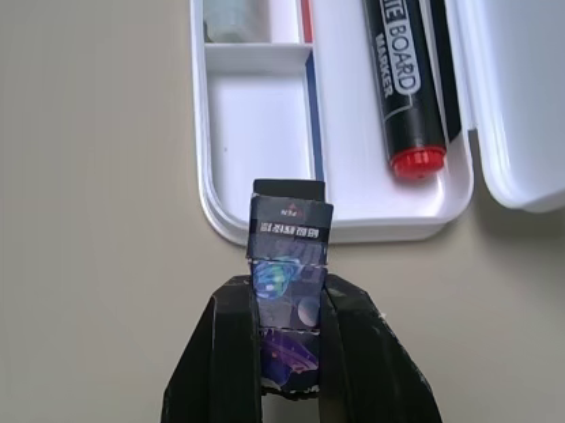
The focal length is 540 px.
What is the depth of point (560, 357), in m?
0.17
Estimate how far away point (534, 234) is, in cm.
18.3
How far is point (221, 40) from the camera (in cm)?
17.3
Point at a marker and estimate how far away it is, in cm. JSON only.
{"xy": [415, 140], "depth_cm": 17.0}
